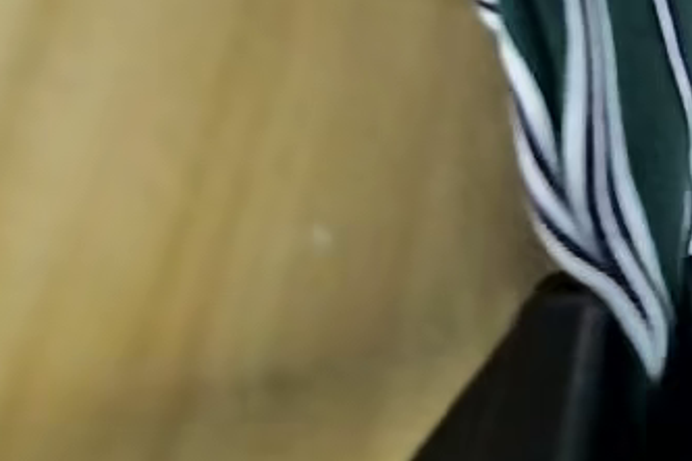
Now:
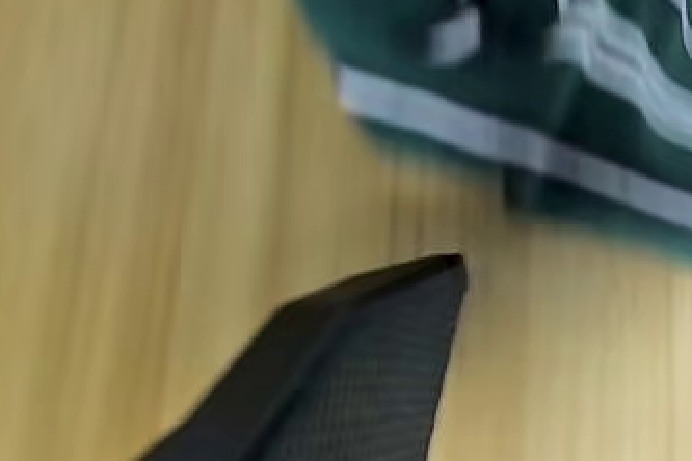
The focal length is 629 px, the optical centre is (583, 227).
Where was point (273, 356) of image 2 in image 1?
on the gripper
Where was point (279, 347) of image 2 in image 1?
on the gripper
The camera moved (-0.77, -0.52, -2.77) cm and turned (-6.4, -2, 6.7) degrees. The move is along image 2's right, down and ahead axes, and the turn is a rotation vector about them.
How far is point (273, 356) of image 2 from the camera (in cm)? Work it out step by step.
Match in image 1: it moves with the camera, so can't triangulate
Estimated depth ~ 6.5 cm
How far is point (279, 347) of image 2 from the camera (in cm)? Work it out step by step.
Match in image 1: it moves with the camera, so can't triangulate
Estimated depth ~ 6.5 cm
